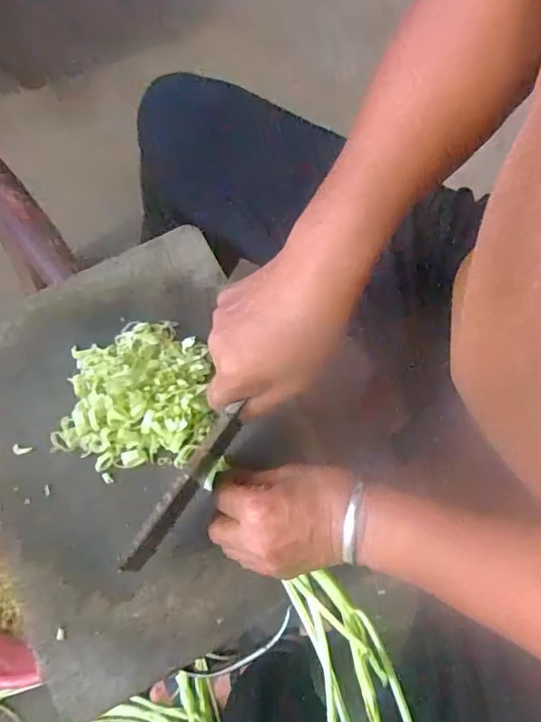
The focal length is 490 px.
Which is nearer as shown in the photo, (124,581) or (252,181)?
(124,581)

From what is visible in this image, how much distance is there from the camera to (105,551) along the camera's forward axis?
15.59 inches

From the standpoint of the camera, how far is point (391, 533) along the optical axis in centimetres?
30.1

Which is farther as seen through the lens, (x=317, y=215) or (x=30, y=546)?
(x=30, y=546)

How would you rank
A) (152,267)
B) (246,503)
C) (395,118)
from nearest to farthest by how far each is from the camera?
(395,118)
(246,503)
(152,267)

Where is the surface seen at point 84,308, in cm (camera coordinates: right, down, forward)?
(-17.0, -4.5, 47.6)

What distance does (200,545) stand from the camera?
393mm

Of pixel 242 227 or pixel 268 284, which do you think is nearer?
pixel 268 284

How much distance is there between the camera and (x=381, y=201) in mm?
290

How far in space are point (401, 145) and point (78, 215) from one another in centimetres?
81.0

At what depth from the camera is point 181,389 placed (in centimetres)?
43.1

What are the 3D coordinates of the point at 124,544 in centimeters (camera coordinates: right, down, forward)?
(-11.9, 15.2, 39.6)

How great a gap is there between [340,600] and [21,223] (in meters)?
0.483

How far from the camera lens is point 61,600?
385 millimetres

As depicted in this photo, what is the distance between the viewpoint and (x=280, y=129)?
1.611 ft

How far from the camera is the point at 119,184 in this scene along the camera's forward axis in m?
0.975

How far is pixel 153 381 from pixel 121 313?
8.1 cm

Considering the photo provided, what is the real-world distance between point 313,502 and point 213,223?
13.01 inches

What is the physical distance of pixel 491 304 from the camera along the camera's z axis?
0.265m

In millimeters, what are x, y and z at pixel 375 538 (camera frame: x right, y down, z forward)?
(69, 118, 306)

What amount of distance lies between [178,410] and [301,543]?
161mm

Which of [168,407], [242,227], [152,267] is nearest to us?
[168,407]

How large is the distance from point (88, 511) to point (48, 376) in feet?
0.427
